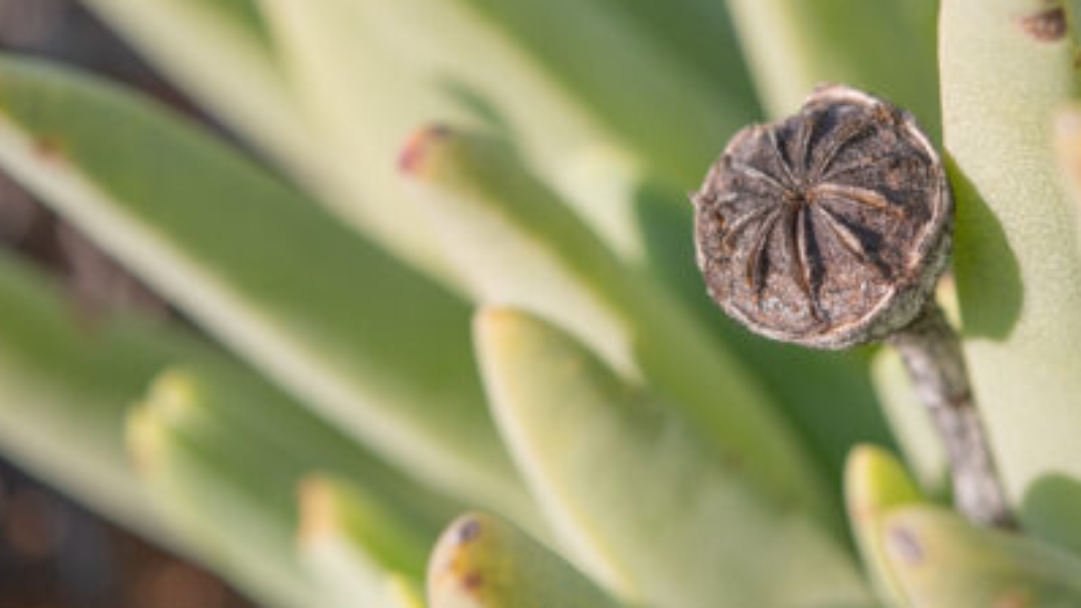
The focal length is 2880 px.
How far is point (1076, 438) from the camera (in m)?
0.180
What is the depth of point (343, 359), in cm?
21.7
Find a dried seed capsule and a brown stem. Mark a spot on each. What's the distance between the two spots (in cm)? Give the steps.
Dried seed capsule: pixel (846, 256), depth ≈ 16.9 cm
Brown stem: pixel (954, 416), depth ≈ 18.9 cm
Offset in the image plane ≈ 1.3 cm
Depth offset = 18.9 − 16.9 = 2.0 cm
Straight-line distance = √(offset in the image plane² + depth offset²) = √(1.3² + 2.0²) = 2.4 cm
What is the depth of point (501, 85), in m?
0.221
